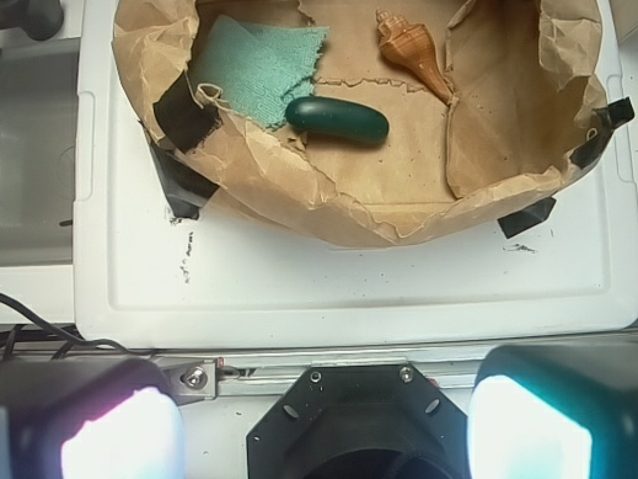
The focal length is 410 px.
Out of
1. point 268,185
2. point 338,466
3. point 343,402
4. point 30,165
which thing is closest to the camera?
point 268,185

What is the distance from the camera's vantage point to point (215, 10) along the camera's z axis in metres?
0.290

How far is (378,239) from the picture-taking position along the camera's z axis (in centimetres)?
16.2

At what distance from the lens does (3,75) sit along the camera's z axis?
1.104ft

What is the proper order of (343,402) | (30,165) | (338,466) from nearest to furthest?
(338,466) → (343,402) → (30,165)

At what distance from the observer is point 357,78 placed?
296 mm

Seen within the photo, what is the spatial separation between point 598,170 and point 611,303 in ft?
0.317

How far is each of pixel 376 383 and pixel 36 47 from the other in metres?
0.381

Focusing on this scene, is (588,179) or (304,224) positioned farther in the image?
(588,179)

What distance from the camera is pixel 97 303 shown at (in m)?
0.283

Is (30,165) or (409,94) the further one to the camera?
(30,165)

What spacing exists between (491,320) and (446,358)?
0.137ft

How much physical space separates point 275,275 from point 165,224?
88mm

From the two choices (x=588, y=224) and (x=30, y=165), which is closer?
(x=588, y=224)

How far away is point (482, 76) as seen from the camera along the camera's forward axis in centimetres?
29.1

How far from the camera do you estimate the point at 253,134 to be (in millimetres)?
168

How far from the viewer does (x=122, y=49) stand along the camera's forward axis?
0.648 ft

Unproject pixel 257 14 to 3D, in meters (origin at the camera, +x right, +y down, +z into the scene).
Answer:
(-0.044, -0.164, 0.289)

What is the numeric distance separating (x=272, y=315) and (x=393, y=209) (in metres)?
0.112

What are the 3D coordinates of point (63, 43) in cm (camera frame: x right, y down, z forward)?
(-21.3, -16.4, 31.8)

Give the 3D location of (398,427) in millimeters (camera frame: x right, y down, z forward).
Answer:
(46, 109, 232)

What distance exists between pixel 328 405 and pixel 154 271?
15.2 cm

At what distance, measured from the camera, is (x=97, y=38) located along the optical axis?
0.297m
